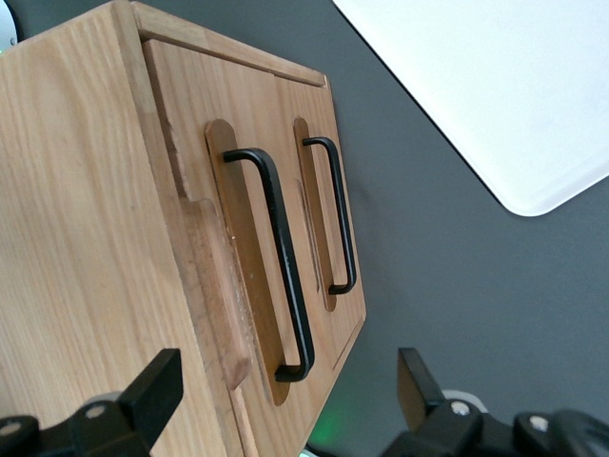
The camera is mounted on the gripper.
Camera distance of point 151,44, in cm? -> Roughly 19.3 centimeters from the viewpoint.
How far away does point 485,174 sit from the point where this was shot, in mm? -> Close to 431 millimeters.
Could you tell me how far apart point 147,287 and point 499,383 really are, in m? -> Straight line: 0.485 meters.
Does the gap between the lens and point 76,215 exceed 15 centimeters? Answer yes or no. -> Yes
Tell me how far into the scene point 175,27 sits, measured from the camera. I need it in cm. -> Roughly 21.5 centimeters from the viewpoint.
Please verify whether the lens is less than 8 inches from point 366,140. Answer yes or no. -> No
